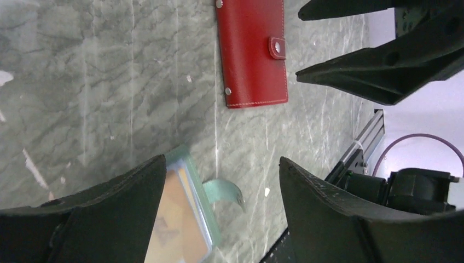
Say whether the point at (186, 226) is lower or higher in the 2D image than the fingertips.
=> lower
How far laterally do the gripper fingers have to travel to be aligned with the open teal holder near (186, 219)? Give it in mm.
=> left: 30 millimetres
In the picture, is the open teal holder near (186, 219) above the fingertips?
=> no
